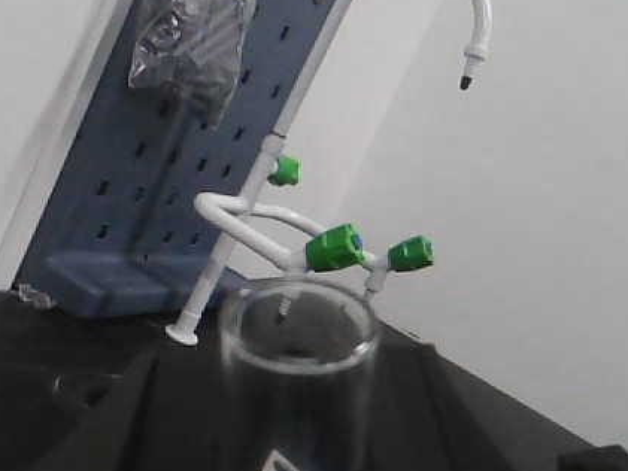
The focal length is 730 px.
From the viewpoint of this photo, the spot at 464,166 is 148 cm away.
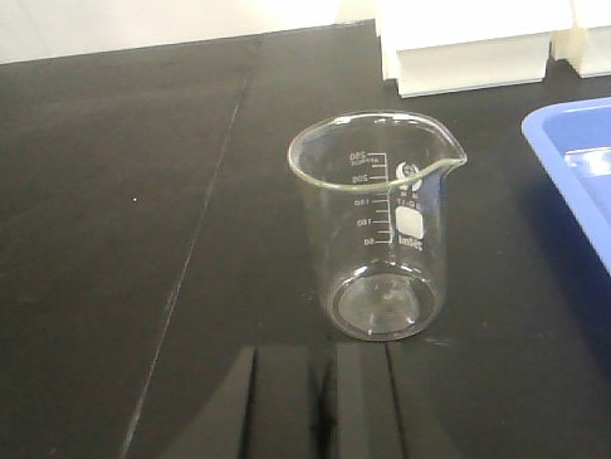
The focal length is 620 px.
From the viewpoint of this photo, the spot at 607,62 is 53 cm away.
